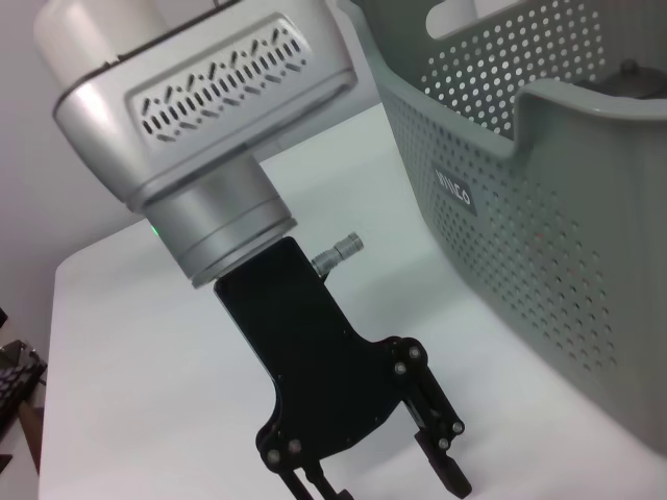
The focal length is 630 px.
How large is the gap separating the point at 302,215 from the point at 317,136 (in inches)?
7.65

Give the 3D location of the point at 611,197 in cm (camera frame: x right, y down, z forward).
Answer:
(9.5, -1.9, 22.4)

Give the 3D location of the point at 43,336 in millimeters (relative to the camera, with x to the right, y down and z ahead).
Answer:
(-392, 112, 843)

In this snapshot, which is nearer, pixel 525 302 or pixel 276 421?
pixel 276 421

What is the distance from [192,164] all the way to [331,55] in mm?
66

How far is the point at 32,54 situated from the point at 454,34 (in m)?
0.465

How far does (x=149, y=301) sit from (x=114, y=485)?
0.220 meters

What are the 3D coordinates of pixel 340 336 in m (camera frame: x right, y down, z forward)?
(0.000, 0.037, 0.276)

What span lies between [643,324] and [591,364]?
69 millimetres

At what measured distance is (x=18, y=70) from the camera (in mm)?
696

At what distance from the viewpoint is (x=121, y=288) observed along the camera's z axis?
0.662 m

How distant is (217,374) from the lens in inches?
19.15

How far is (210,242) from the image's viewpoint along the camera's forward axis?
0.830ft

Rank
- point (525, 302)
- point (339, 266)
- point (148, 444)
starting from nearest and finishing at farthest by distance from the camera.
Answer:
point (525, 302)
point (148, 444)
point (339, 266)

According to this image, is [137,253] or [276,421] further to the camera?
[137,253]

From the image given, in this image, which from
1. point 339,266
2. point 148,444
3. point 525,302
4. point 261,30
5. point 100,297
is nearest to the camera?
point 261,30

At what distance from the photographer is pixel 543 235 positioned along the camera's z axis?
0.946ft

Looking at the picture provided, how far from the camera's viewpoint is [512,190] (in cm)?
29.4

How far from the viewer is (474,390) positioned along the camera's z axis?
383 mm

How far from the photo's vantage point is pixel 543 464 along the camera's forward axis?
0.329 meters

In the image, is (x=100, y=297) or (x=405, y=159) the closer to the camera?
(x=405, y=159)

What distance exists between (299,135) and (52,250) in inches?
13.57

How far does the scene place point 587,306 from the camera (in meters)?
0.283
